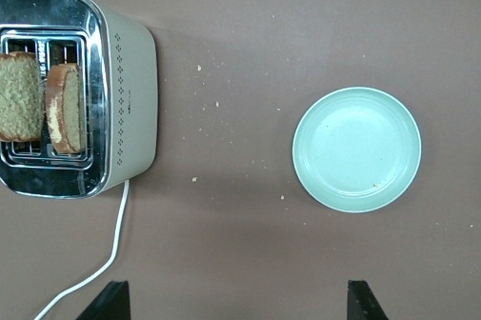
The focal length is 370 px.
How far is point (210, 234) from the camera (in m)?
0.634
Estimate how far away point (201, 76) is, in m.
0.598
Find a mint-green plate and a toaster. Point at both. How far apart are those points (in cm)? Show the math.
Mint-green plate: at (356, 150), depth ≈ 58.9 cm
Toaster: at (51, 23), depth ≈ 42.2 cm
Offset in the image plane ≈ 41.9 cm
Depth offset = 58.9 - 42.2 = 16.7 cm
Total distance = √(offset in the image plane² + depth offset²) = √(41.9² + 16.7²) = 45.1 cm
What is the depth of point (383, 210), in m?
0.605
